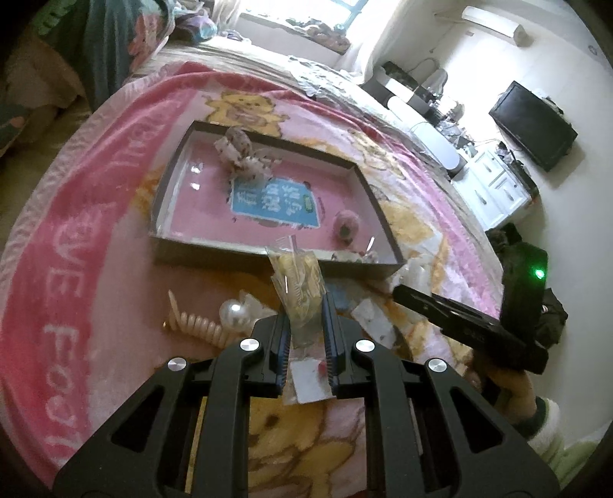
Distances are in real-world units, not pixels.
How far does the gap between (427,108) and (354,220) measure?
8.002ft

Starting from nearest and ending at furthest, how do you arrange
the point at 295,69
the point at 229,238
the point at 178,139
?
the point at 229,238, the point at 178,139, the point at 295,69

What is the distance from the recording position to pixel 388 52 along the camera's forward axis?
6.705 feet

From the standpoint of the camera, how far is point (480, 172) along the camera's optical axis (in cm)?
133.9

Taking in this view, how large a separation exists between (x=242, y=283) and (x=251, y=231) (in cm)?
6.7

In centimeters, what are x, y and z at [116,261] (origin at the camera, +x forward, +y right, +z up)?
(16.8, -17.7, -1.6)

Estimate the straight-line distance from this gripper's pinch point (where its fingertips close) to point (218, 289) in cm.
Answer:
11.0

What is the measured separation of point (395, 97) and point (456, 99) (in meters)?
0.681

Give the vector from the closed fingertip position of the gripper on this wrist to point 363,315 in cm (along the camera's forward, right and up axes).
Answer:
(12.1, 6.5, -4.5)

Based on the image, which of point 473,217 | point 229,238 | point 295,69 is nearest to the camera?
point 229,238

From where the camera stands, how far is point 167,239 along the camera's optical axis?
0.563 ft

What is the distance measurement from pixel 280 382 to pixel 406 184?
25.17 inches

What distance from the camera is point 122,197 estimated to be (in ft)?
0.678

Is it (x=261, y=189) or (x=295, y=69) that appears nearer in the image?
(x=261, y=189)

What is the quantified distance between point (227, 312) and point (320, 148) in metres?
0.408

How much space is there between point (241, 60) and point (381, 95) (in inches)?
79.98

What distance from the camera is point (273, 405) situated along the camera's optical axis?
0.158m

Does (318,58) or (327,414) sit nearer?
(327,414)

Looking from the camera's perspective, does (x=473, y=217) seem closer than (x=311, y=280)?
No

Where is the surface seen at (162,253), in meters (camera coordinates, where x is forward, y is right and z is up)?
(0.184, -0.129, -0.008)

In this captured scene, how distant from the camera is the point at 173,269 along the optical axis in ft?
0.640

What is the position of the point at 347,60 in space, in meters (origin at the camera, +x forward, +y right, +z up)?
(2.132, 0.489, 2.172)

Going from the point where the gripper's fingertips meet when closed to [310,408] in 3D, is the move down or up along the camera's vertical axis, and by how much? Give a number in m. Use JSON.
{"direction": "down", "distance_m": 0.105}

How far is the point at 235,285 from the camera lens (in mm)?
215

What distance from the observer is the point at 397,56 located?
209.3cm

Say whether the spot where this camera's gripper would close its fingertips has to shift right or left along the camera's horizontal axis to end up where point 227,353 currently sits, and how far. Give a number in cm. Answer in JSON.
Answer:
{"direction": "left", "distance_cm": 2.5}

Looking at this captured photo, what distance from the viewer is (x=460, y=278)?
17.73 inches
